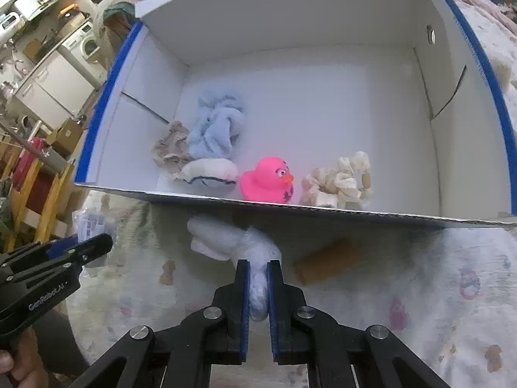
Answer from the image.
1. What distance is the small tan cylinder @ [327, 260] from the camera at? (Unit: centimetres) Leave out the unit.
18.8
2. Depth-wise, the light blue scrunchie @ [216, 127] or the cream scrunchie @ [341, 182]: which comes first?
cream scrunchie
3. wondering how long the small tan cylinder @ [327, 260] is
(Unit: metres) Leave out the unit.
0.055
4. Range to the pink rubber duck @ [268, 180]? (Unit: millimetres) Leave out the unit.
191
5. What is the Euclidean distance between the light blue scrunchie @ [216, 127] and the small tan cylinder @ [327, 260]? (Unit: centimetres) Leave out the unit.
16.0
